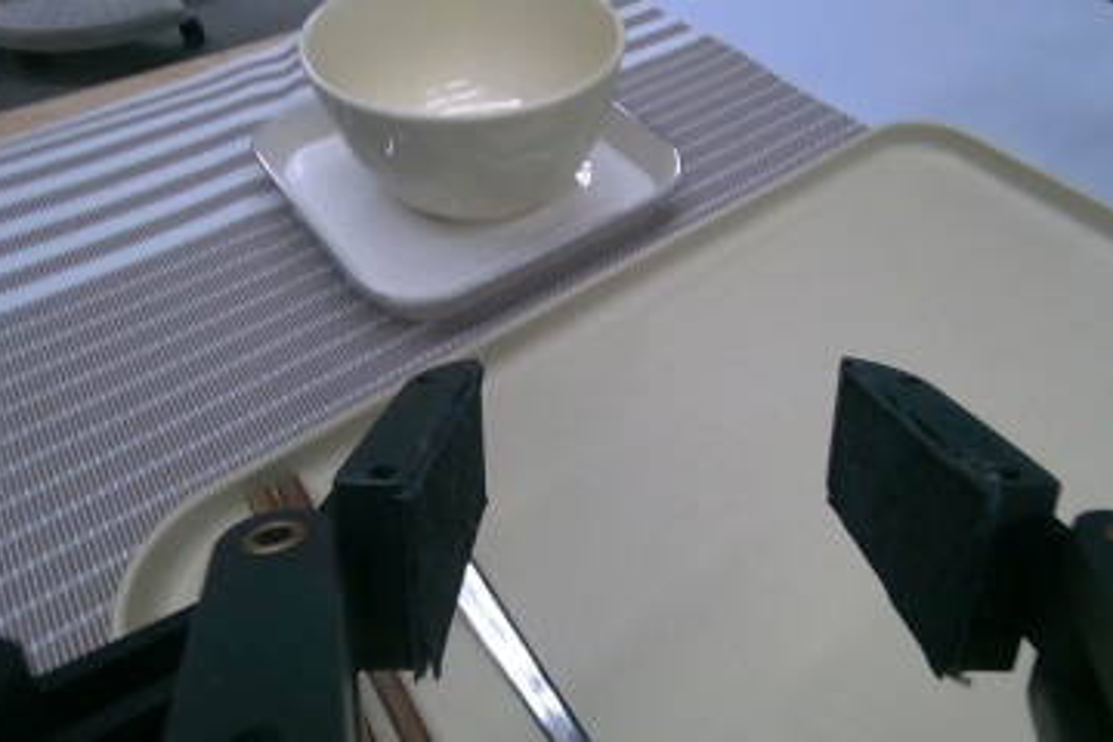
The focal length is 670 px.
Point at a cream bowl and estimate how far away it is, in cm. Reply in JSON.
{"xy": [462, 85], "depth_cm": 30.4}
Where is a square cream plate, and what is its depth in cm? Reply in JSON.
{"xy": [425, 264], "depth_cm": 26.7}
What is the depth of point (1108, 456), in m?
0.219
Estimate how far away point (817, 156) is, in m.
0.324
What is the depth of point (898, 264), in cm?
27.4
